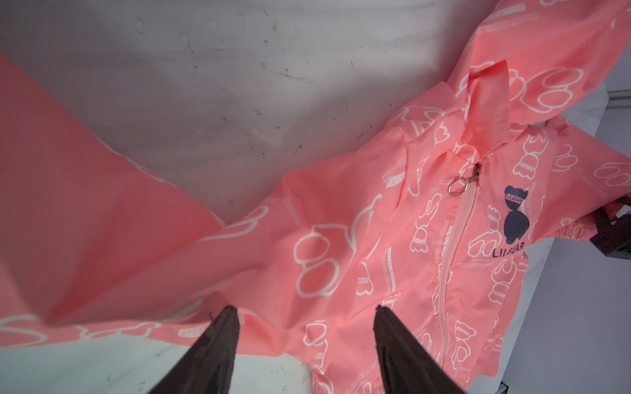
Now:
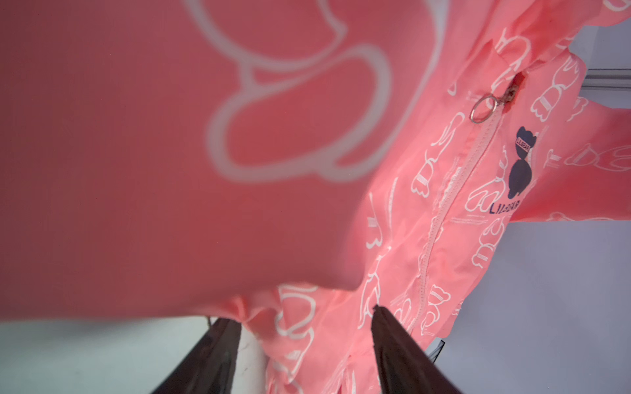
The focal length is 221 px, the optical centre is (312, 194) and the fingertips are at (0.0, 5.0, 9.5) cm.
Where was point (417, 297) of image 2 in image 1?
[438, 332]
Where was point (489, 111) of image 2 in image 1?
[464, 187]
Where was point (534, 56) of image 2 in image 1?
[483, 152]
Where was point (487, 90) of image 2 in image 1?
[457, 175]
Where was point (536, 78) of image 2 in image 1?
[506, 153]
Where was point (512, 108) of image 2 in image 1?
[486, 181]
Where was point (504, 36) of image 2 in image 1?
[458, 144]
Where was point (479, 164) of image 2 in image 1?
[469, 222]
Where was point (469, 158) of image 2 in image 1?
[458, 219]
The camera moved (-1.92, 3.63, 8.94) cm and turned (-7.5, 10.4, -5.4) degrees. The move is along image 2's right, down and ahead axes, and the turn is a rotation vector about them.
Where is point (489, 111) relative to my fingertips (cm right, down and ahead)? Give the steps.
Same point in image 1: (464, 187)
Lens distortion: small
With the camera's turn undone = (464, 187) rotated by (7.5, -10.4, 5.4) degrees = (413, 171)
Parallax in x = 413 − 489 = -76 px
Pixels from centre = 413 − 312 = 101 px
Depth = (focal length × move right − pixels from centre × move ahead) ÷ parallax = (221 × (-1.92) − 101 × 8.94) ÷ (-76) = (-424.32 − 902.94) ÷ (-76) = -1327.26 ÷ (-76) = 17.5 cm
Right of the camera ≈ 14.1 cm
Down from the camera ≈ -6.2 cm
Offset = (right, down, depth) − fingertips = (14.1, -6.2, 17.5) − (0.0, 5.0, 9.5) = (14.1, -11.2, 8.0) cm
Would closing now pinch that exact spot? no
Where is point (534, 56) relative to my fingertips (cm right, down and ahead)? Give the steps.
Same point in image 1: (483, 152)
Lens distortion: small
With the camera's turn undone = (483, 152) rotated by (7.5, -10.4, 5.4) degrees = (434, 141)
Parallax in x = 434 − 534 = -100 px
Pixels from centre = 434 − 312 = 122 px
Depth = (focal length × move right − pixels from centre × move ahead) ÷ parallax = (221 × (-1.92) − 122 × 8.94) ÷ (-100) = (-424.32 − 1090.68) ÷ (-100) = -1515 ÷ (-100) = 15.2 cm
Right of the camera ≈ 15.4 cm
Down from the camera ≈ -8.9 cm
Offset = (right, down, depth) − fingertips = (15.4, -8.9, 15.2) − (0.0, 5.0, 9.5) = (15.4, -13.9, 5.7) cm
Would closing now pinch that exact spot? no
